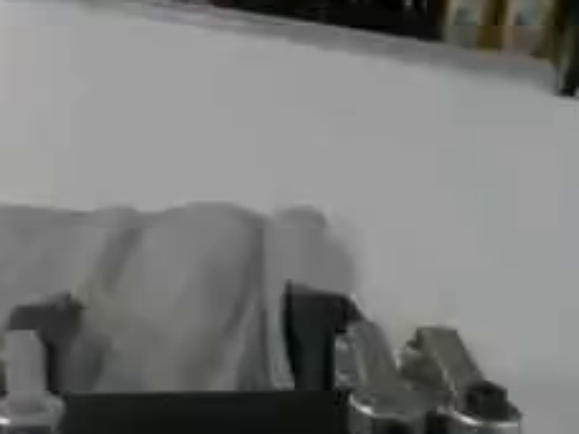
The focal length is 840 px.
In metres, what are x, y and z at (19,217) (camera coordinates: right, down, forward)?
(-0.088, 0.000, 0.265)

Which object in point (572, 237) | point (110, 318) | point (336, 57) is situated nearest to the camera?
point (110, 318)

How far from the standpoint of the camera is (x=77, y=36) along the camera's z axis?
35.1cm

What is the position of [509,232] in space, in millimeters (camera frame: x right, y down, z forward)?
(65, 4, 267)

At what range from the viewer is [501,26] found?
108.6 cm

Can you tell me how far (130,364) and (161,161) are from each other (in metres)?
0.09

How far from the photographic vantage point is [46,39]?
35.2 centimetres

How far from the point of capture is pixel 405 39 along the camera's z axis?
109.9cm

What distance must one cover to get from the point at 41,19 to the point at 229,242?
0.17 m

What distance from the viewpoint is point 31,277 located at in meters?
0.24

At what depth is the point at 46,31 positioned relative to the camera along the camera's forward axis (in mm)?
355

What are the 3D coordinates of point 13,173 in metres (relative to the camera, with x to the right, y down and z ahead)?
(-0.095, -0.015, 0.281)

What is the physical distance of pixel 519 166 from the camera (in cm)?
29.2

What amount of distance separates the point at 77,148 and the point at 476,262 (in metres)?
0.14

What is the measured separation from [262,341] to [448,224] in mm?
74

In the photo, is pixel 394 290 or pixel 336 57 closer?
pixel 394 290

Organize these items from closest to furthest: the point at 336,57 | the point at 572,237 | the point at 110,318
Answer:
the point at 110,318
the point at 572,237
the point at 336,57

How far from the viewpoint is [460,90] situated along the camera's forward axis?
1.073 ft

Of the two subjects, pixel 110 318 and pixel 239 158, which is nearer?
pixel 110 318

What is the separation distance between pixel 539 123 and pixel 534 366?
111 millimetres

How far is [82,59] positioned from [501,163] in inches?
6.64

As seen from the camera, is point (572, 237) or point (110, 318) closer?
point (110, 318)

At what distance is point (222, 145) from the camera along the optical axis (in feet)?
0.97
